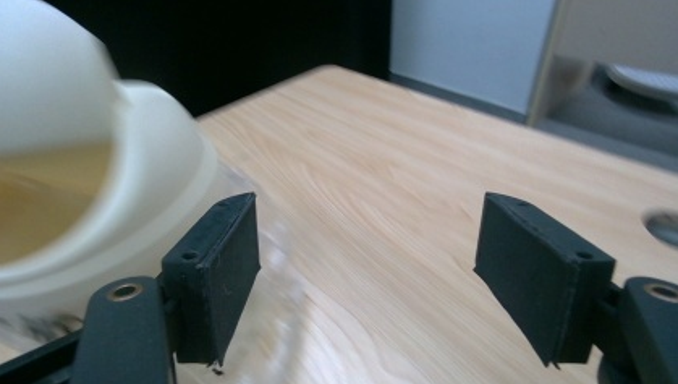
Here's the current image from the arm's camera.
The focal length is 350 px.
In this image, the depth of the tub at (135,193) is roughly 5.9 in.
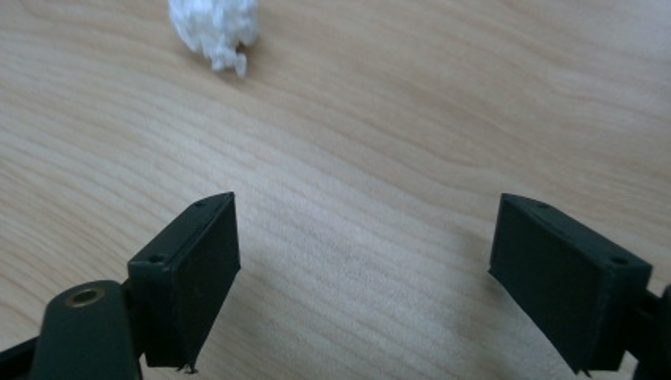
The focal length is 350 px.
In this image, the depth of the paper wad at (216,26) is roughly 5.3 in.
